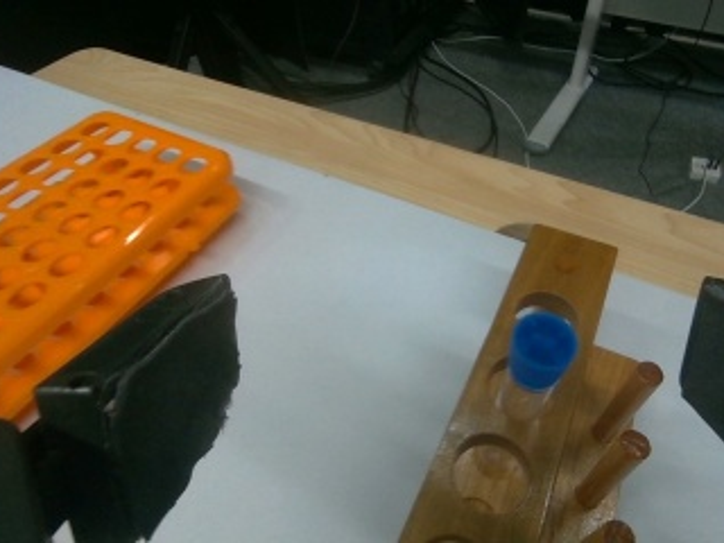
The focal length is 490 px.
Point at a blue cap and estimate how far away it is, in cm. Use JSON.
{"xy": [544, 345], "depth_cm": 12.3}
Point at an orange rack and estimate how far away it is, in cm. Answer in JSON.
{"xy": [64, 236], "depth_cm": 26.2}
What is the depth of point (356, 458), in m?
0.230
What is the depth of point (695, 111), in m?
1.487
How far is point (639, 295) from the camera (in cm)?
28.5
